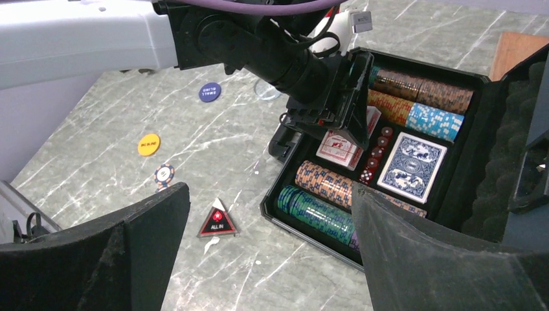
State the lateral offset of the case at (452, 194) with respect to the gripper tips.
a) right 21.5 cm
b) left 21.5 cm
a) right 21.5 cm

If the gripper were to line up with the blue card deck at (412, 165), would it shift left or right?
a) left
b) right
b) right

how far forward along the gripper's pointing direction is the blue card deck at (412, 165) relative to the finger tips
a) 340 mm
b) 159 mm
b) 159 mm

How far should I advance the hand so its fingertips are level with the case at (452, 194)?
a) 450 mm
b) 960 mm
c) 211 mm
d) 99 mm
d) 99 mm

